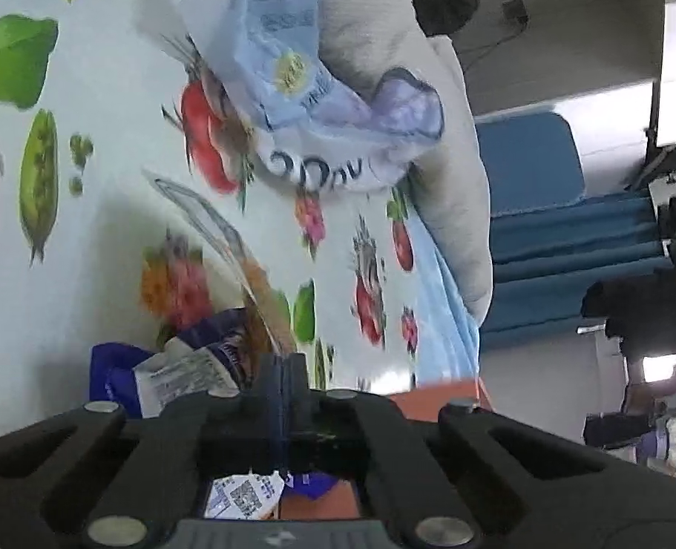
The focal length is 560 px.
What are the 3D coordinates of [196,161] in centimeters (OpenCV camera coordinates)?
(-7.2, -5.7, 27.2)

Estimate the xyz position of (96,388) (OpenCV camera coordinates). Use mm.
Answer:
(-85, 42, 182)

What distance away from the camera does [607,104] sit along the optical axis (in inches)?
69.34

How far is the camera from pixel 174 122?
0.26 meters

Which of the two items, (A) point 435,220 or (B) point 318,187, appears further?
(A) point 435,220

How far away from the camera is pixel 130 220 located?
22.1cm

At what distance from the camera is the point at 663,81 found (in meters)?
1.62

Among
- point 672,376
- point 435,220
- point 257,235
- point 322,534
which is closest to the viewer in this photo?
point 322,534

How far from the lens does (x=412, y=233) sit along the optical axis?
0.71m

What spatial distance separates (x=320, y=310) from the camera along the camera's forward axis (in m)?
0.41

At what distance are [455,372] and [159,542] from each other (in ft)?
2.65

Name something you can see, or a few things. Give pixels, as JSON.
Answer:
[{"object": "blue packet", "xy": [113, 373]}]

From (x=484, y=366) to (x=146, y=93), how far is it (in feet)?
7.89

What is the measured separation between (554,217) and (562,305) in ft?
1.37

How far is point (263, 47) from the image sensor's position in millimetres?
336

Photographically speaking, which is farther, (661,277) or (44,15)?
(661,277)

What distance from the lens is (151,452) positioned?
79 mm

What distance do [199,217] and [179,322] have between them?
57 mm
